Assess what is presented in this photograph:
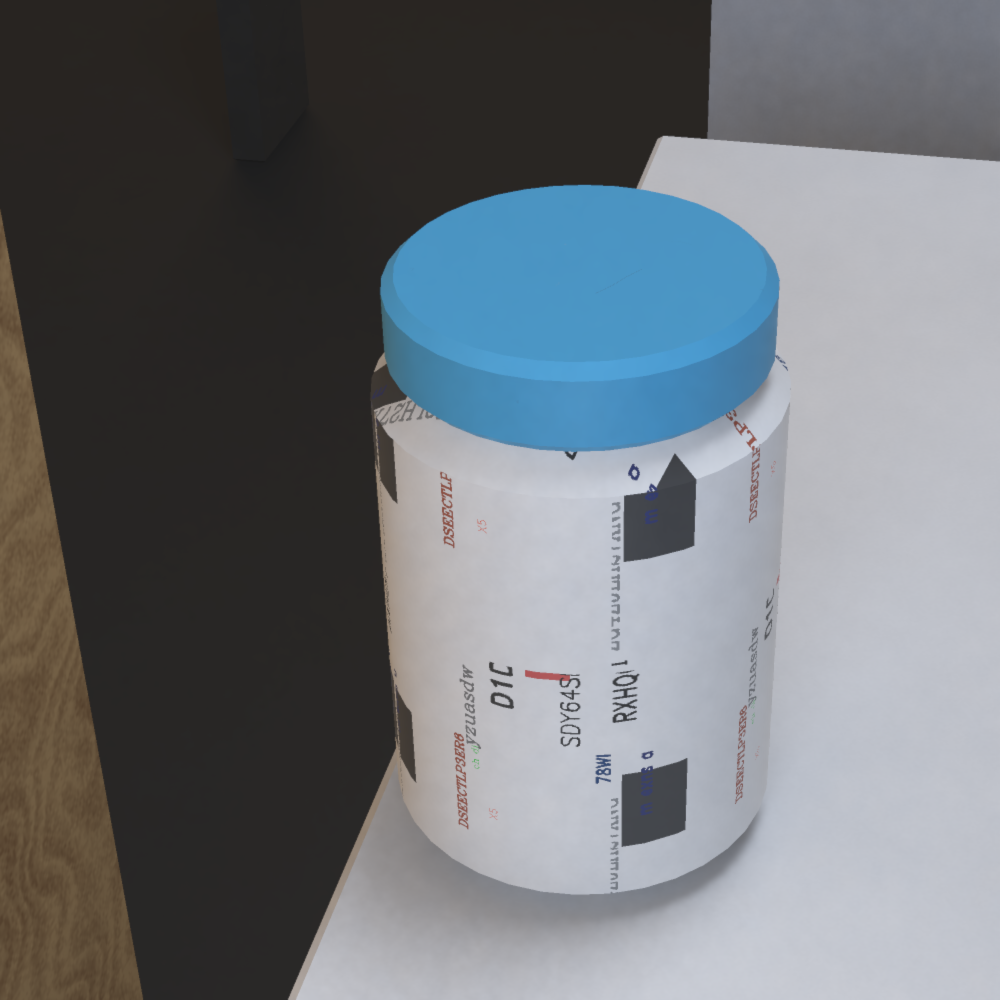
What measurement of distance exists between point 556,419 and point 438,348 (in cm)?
2.0

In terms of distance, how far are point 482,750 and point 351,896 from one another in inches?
1.62

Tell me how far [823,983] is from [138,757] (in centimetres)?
134.5

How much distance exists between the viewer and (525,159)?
8.251 ft

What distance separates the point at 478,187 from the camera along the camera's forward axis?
2.455 m

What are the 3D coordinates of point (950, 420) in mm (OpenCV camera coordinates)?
(102, -18, 471)

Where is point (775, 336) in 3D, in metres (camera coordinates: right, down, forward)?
(0.041, -0.025, 0.312)

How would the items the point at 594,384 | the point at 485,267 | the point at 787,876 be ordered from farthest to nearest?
1. the point at 787,876
2. the point at 485,267
3. the point at 594,384

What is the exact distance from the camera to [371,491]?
6.330ft

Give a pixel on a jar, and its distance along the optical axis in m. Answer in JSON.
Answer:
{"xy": [581, 531], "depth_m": 0.302}

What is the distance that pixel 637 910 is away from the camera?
0.348 meters

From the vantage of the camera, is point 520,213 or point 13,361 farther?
point 13,361

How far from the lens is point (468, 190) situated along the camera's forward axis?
96.40 inches

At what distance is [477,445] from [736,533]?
0.139ft

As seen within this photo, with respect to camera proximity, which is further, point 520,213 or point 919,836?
point 919,836

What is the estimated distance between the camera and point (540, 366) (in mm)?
291

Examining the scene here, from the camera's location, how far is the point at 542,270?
0.313 meters

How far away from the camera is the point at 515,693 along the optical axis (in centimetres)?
32.1
